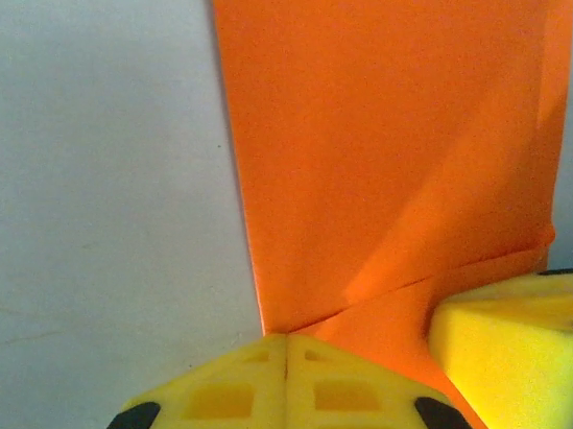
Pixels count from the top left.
Question: How far is point 90,12 from me, looking through this camera?
Answer: Looks like 0.064 m.

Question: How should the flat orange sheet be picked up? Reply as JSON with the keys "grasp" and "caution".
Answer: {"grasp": "pinch a free edge or the raised fold", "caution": "lift gently so the sheet does not crumple"}

Question: What's the depth of the paper at 384,132 in this frame?
Answer: Maybe 0.094 m.

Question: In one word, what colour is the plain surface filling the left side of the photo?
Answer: Grey

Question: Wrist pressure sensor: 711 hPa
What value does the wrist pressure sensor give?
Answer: 711 hPa

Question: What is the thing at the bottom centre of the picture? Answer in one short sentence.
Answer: It is the tip of a yellow gripper, with its two fingers together.

Question: For this image, determine the depth of point 520,29.
Answer: The camera is 0.104 m from point 520,29.

